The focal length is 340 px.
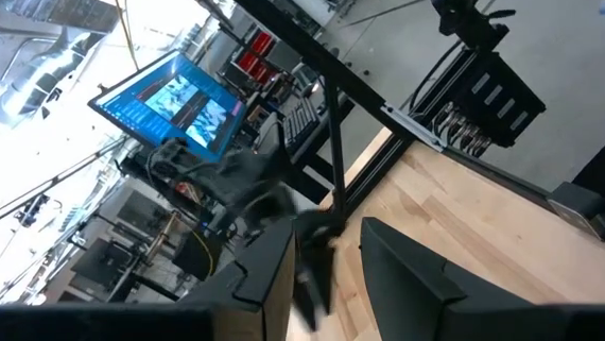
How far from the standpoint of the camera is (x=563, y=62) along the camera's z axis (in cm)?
167.1

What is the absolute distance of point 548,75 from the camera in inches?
67.03

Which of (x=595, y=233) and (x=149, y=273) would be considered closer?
(x=595, y=233)

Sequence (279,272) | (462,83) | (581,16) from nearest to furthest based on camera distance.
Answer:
1. (279,272)
2. (462,83)
3. (581,16)

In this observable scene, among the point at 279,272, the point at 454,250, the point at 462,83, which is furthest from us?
the point at 462,83

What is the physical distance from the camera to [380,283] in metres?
0.088

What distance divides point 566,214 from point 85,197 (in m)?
5.362

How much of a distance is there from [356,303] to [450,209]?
218 millimetres

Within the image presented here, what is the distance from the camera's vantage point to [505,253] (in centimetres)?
40.9

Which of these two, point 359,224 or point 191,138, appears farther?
point 191,138

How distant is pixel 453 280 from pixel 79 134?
5338 millimetres

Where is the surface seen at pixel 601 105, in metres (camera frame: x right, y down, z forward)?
(1.173, -0.254, 1.353)

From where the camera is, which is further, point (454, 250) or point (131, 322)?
point (454, 250)

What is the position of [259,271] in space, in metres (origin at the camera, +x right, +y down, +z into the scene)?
(-0.009, 0.020, 0.069)

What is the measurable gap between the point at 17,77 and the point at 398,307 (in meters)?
4.554

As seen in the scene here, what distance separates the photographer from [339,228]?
424 mm

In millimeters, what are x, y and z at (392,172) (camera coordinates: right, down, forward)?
(193, 5, 744)

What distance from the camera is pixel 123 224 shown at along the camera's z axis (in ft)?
14.710

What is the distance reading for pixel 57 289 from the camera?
4242 millimetres

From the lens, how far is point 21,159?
3.830 meters

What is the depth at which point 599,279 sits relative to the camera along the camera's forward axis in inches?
12.46

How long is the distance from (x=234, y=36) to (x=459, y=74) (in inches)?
171.07

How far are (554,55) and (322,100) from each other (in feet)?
4.280
